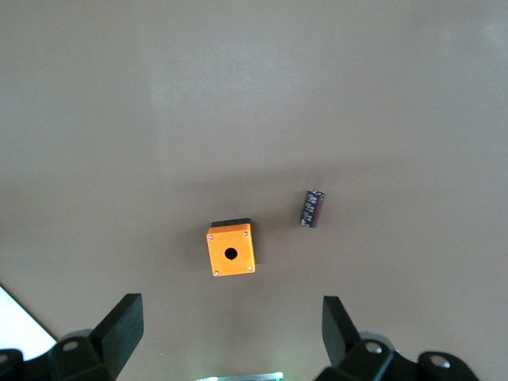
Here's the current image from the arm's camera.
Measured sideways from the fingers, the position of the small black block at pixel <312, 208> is 11.2 cm right.
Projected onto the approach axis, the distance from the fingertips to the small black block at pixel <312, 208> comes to 37.1 cm.
